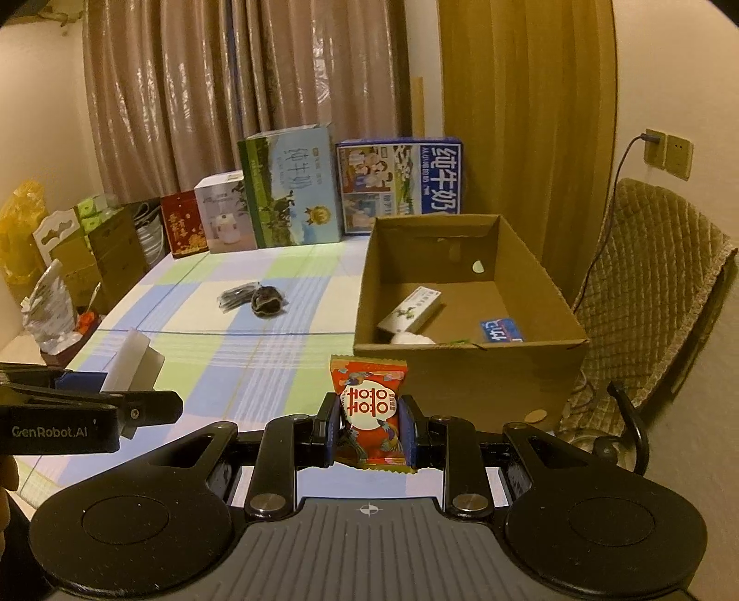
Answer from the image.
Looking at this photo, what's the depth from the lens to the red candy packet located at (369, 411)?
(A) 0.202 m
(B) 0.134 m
B
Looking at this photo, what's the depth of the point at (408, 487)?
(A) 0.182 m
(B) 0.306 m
B
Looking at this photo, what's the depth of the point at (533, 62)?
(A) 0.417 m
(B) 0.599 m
B
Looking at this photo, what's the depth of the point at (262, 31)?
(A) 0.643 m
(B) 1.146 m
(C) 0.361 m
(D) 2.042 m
B
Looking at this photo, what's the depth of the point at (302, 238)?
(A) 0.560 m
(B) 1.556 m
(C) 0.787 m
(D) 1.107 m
C
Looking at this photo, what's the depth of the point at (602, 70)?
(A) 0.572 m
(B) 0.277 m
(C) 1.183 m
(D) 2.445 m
A
